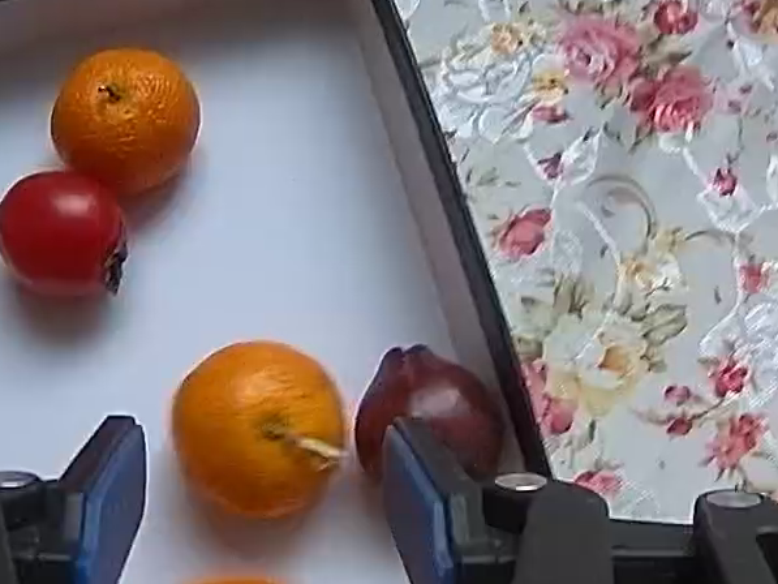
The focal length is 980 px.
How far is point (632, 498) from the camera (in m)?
0.23
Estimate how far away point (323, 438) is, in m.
0.22
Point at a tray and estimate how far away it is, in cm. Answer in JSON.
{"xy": [313, 224], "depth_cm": 26.4}
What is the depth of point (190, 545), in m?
0.23
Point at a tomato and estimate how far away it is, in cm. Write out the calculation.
Pixel: (60, 231)
Endpoints: (59, 171), (59, 295)
Span in the image = 295 − 171 = 124 px
Real span ≈ 3.1 cm
Depth = focal length × real span ÷ span in the image = 980 × 3.1 ÷ 124 = 24.5 cm
